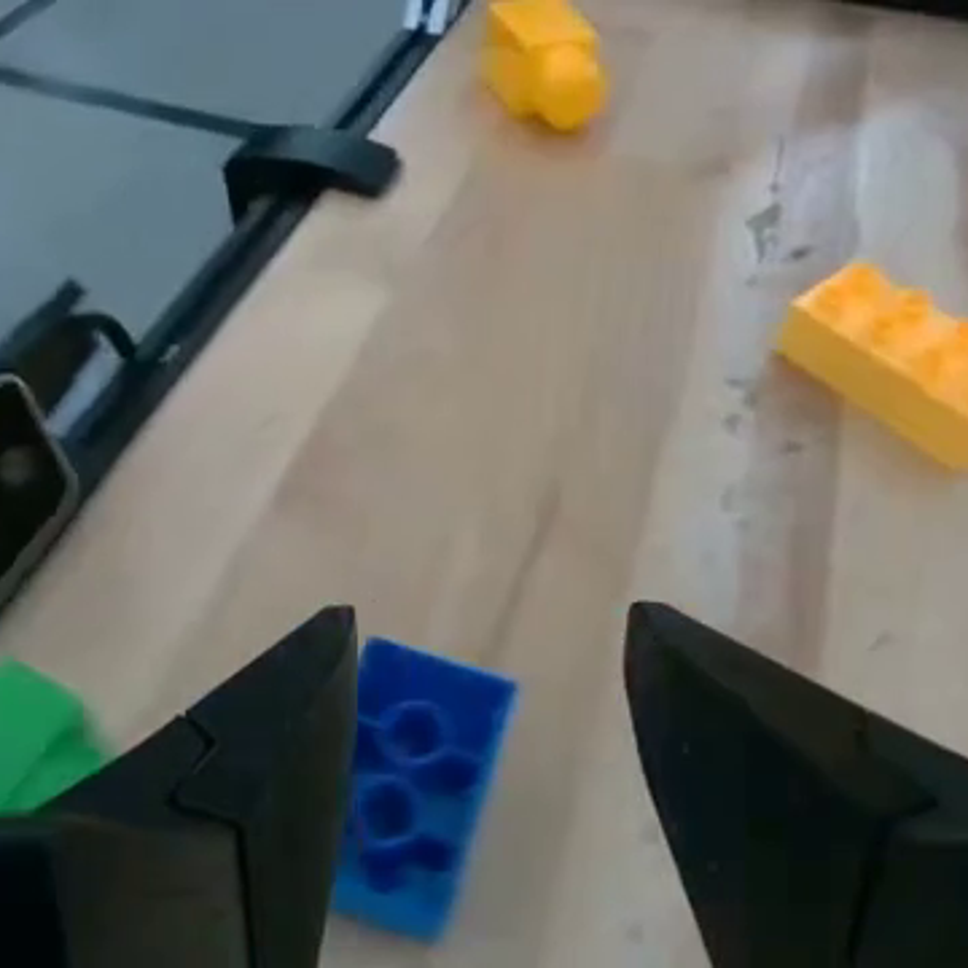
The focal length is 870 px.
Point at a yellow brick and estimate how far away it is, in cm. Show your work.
Location: (912, 364)
Opposite edges: (873, 413), (940, 313)
Size in pixels = sqrt((940 - 873)**2 + (413 - 313)**2) = 120 px
True size ~ 3.5 cm
Distance from the camera = focal length * true size / size in pixels = 870 * 3.5 / 120 = 25.4 cm
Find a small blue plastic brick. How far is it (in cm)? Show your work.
Location: (434, 703)
Opposite edges: (368, 920), (443, 659)
Size in pixels = sqrt((443 - 368)**2 + (920 - 659)**2) = 272 px
True size ~ 4.9 cm
Distance from the camera = focal length * true size / size in pixels = 870 * 4.9 / 272 = 15.7 cm
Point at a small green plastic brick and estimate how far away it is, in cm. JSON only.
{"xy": [14, 751], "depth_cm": 15.0}
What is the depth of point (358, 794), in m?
0.16
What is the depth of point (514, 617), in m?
0.21
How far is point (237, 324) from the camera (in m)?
0.27
